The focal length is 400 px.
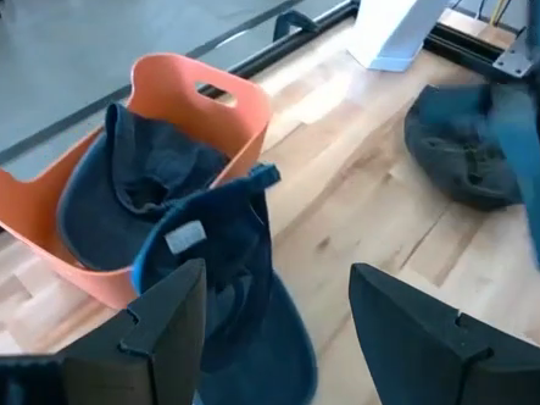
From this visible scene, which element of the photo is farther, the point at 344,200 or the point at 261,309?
the point at 344,200

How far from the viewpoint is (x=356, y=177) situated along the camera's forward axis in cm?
58.2

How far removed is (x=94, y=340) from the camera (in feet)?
0.197

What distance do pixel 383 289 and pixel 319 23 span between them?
2.770ft

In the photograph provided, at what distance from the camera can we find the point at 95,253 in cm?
42.3

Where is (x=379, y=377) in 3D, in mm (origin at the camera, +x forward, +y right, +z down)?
(89, 24, 39)

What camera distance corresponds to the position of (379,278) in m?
0.094

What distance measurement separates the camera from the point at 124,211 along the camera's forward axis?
0.448 m

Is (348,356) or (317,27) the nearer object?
(348,356)

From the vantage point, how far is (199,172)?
0.488 meters

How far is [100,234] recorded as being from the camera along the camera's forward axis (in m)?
0.428

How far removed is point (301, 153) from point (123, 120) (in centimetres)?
26.4

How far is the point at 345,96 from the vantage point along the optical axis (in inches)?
27.60

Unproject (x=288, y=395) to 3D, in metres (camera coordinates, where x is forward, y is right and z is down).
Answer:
(0.369, 0.017, 0.183)

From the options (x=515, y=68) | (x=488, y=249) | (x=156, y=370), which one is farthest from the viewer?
(x=515, y=68)

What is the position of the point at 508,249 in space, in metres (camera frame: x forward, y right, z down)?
(0.534, 0.314, 0.062)

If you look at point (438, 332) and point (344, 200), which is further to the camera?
point (344, 200)

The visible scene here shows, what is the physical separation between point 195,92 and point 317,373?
360 millimetres

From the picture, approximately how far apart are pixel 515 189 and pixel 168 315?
1.862ft

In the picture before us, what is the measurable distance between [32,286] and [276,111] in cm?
43.3

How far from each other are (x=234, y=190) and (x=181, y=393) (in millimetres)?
252

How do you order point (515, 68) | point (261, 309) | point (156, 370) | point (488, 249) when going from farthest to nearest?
1. point (515, 68)
2. point (488, 249)
3. point (261, 309)
4. point (156, 370)

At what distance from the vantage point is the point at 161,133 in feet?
1.620
